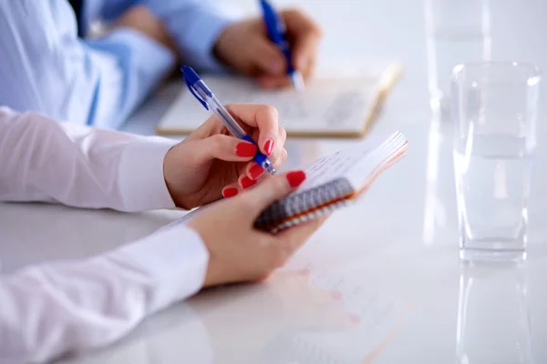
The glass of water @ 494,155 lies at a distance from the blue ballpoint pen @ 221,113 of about 24.0cm.
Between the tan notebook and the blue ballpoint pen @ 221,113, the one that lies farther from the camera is the tan notebook.
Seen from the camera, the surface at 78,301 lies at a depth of 90.0cm.
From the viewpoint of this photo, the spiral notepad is 92.5cm away.
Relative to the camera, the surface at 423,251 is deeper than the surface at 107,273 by 13.9cm.
